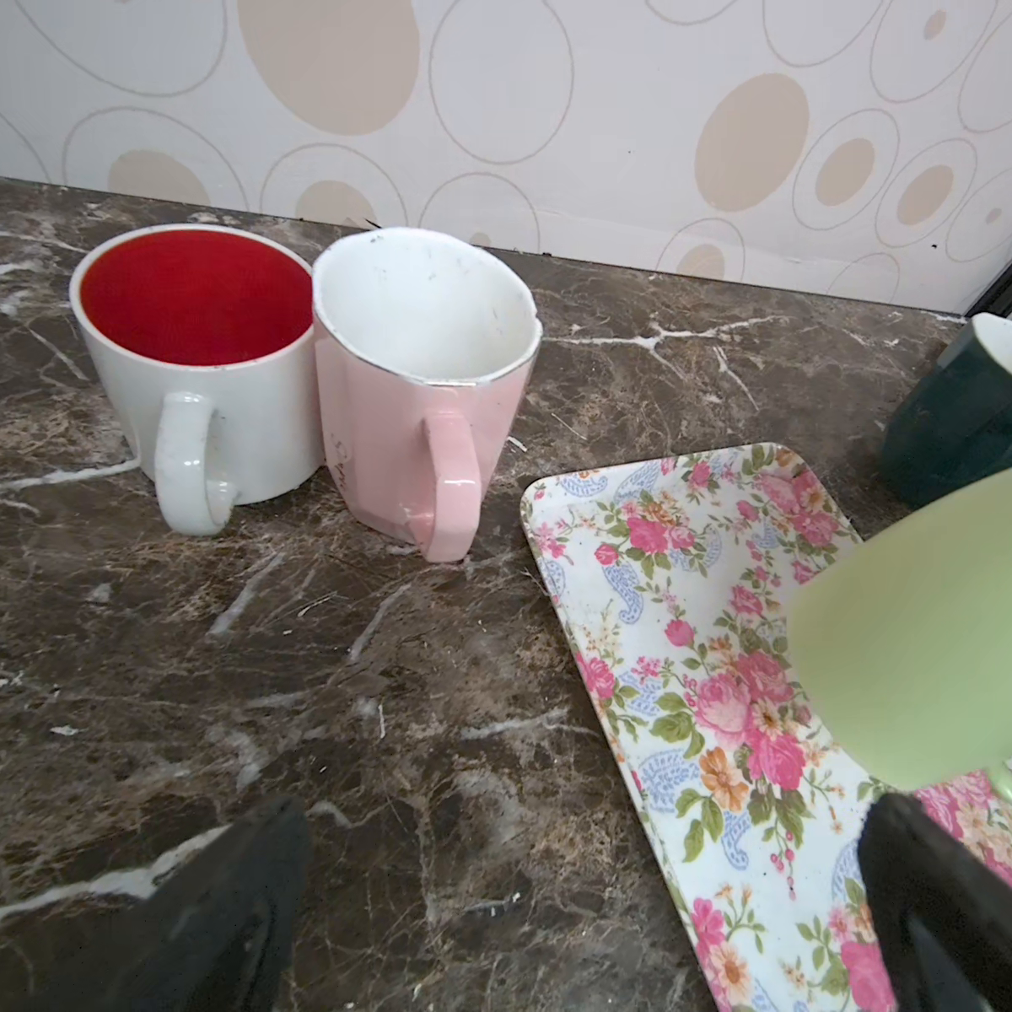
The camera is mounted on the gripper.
<question>A tight bounding box around the red-lined mug at (188, 300) must grow to also include the dark green mug at (1003, 391). Which side edge has to be pushed outward, the left or right one?</question>
<answer>Right.</answer>
<question>If a cover slid in from the right edge of the image, would the pink mug at (424, 310) be hidden after or before the red-lined mug at (188, 300)?</question>
<answer>Before.</answer>
<question>If columns are counted from the image's left edge, is the dark green mug at (1003, 391)'s column number minus the pink mug at (424, 310)'s negative or positive?</question>
<answer>Positive.</answer>
